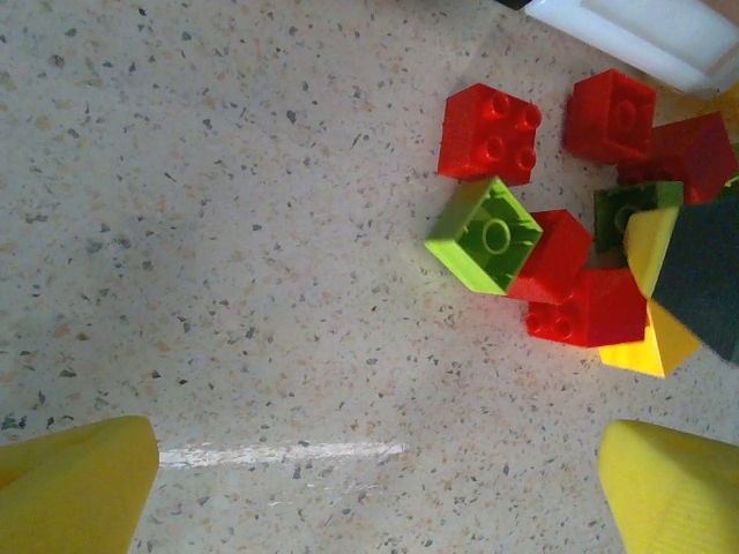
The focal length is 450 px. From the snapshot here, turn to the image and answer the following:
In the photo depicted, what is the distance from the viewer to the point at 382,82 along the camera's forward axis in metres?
0.167

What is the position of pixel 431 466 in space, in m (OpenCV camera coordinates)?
(0.026, 0.079, 0.185)

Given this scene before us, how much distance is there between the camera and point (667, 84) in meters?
0.205

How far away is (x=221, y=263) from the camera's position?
145 millimetres

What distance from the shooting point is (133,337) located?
0.440 ft

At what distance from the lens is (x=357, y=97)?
0.534 ft

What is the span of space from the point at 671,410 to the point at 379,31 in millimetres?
259

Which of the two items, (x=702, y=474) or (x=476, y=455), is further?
(x=476, y=455)

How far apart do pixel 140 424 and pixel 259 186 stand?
8.5cm

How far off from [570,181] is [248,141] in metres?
0.151

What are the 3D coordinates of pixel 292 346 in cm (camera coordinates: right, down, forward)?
(-2.7, 2.4, 15.6)

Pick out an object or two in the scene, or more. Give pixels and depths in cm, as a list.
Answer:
- green brick (485, 233): 16.7 cm
- white bin (647, 29): 17.7 cm

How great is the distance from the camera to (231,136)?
0.473ft

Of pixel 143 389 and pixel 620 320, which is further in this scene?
pixel 620 320

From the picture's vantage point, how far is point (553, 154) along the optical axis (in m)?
0.207

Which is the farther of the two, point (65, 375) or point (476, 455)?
point (476, 455)

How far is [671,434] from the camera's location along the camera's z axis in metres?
0.081

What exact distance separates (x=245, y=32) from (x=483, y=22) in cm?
10.1
